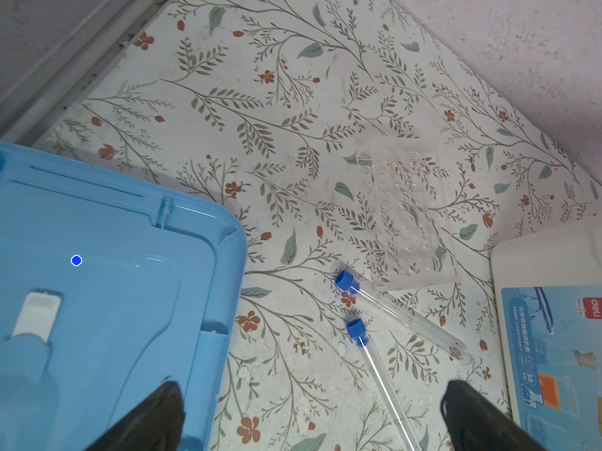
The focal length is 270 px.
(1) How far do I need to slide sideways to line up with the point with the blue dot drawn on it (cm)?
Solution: Left by 16.6 cm.
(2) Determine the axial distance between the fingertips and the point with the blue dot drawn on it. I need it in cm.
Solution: 10.5 cm.
